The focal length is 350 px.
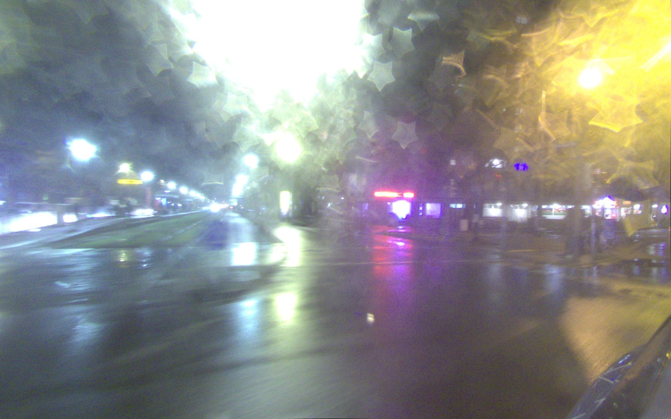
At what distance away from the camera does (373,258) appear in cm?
1077

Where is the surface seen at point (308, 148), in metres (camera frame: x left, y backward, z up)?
(3.14, -49.28, 7.80)

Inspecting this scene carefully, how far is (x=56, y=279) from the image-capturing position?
7.06 m

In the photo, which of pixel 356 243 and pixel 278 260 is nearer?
pixel 278 260

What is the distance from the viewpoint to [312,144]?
188 feet

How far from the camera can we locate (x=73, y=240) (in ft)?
48.7

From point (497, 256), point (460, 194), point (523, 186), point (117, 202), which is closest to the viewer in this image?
point (497, 256)

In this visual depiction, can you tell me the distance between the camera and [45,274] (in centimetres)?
737

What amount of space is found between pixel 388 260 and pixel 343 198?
3336 cm

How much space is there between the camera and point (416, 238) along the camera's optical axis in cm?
1930

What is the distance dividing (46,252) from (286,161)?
165 ft

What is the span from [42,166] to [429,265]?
146 ft

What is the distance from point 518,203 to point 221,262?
54.2 meters

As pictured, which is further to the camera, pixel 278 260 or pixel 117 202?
pixel 117 202

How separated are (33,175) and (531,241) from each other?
54.8m

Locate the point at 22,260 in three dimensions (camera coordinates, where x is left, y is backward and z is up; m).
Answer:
(8.18, -9.21, -1.40)

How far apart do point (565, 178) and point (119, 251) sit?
4459 centimetres

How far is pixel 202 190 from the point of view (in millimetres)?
6358

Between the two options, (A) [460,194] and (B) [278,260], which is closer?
(B) [278,260]

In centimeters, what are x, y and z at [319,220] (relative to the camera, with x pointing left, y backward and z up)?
(147, -4423, -183)

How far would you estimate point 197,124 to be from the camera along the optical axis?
6234 mm

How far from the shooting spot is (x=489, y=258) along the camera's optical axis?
38.1ft

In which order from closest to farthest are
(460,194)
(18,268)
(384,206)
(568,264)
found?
(18,268), (568,264), (384,206), (460,194)
